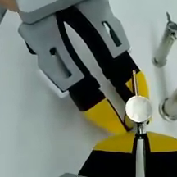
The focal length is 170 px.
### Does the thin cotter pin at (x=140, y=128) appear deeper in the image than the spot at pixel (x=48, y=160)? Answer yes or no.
no

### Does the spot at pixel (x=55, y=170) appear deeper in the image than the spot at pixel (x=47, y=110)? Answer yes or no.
no

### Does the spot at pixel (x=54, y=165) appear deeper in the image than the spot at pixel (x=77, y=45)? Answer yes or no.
no

